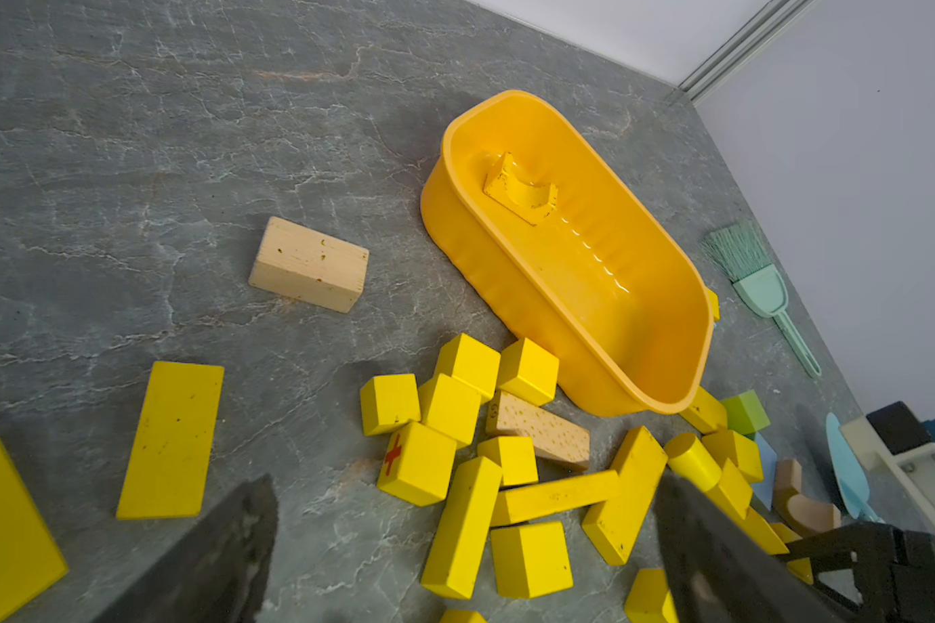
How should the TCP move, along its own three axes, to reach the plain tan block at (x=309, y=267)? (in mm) left: 80 mm; down: 36 mm; forward: 161 mm
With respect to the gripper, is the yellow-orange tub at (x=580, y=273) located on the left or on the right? right
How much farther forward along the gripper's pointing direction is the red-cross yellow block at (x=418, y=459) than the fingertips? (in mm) 102 mm
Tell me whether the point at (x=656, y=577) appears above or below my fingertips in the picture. below
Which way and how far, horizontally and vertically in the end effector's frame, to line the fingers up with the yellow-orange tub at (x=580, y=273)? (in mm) right: 115 mm; down: 116 mm
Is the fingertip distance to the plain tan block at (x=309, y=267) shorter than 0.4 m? yes
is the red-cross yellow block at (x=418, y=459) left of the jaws yes
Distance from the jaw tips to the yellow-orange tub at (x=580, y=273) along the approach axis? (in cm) 29.5 cm
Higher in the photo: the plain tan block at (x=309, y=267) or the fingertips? the plain tan block at (x=309, y=267)
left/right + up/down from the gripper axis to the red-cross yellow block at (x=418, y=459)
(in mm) left: 18 mm; down: 109 mm
